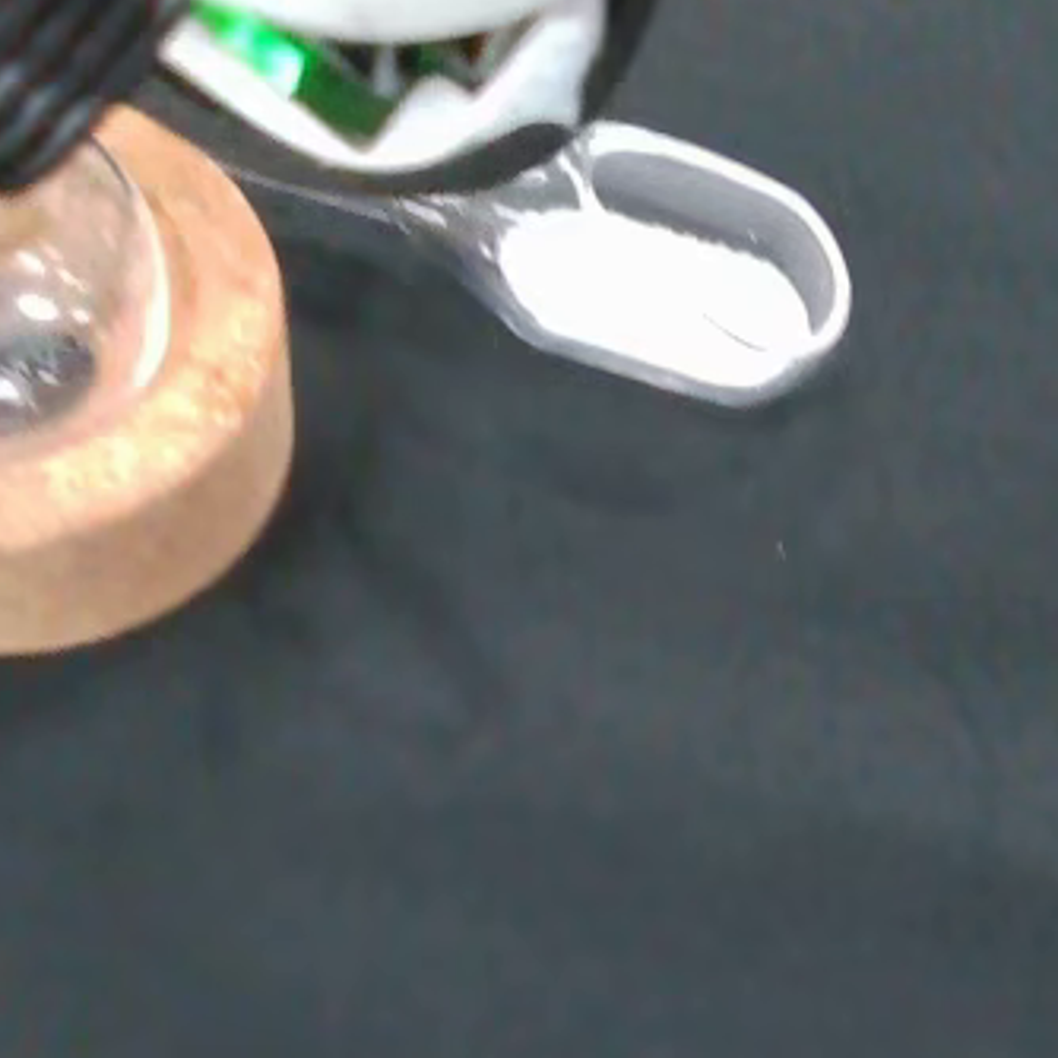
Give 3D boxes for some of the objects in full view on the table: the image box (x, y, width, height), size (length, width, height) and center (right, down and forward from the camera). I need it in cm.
1. clear plastic scoop: [219, 120, 633, 289], [9.6, 3.0, 2.5], [0.3, -4.5, 30.8] cm

